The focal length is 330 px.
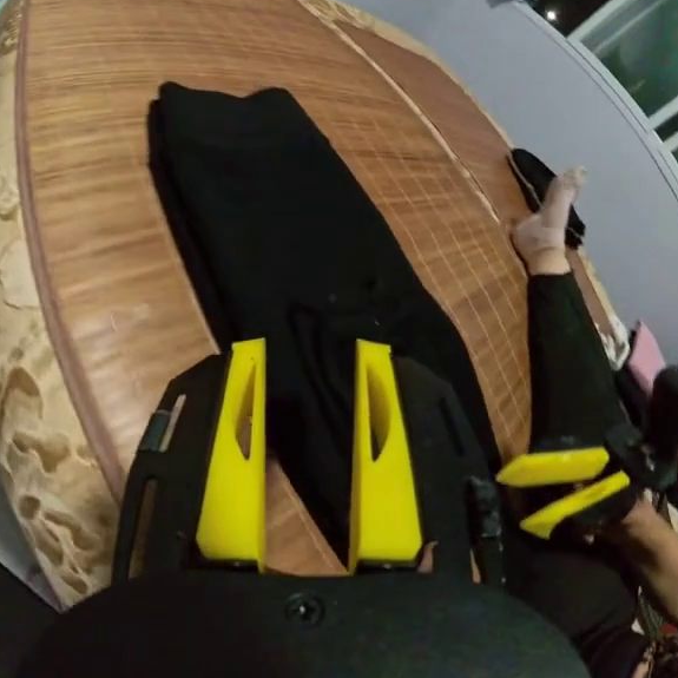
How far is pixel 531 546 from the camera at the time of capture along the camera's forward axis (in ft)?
1.482

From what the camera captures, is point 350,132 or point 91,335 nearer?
point 91,335

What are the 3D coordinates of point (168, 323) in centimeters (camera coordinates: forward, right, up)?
(28.5, -16.0, 1.6)

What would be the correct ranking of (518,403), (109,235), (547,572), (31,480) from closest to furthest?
(31,480) < (109,235) < (547,572) < (518,403)

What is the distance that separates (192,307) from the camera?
305 millimetres

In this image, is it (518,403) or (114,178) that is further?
(518,403)

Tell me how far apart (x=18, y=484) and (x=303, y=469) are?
26.3cm

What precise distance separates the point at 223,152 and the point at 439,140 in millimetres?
729

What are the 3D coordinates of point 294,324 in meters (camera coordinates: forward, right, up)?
(0.318, -0.043, 0.014)

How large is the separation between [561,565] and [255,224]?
0.670m

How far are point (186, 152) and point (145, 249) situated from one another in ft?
0.393

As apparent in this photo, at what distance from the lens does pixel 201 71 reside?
17.26 inches

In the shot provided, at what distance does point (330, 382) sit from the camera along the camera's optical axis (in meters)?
0.303

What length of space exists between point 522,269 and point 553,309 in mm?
168

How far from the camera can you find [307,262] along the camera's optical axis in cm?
36.1

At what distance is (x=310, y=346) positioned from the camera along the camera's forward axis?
12.40 inches

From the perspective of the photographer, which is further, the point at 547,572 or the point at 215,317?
the point at 547,572

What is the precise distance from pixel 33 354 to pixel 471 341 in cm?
59.5

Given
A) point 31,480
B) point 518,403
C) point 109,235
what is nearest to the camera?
point 31,480

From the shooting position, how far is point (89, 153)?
0.940 ft

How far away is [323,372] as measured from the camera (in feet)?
1.013

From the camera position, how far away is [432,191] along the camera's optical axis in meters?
0.671

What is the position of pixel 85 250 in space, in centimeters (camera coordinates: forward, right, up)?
(25.8, -24.4, 9.0)
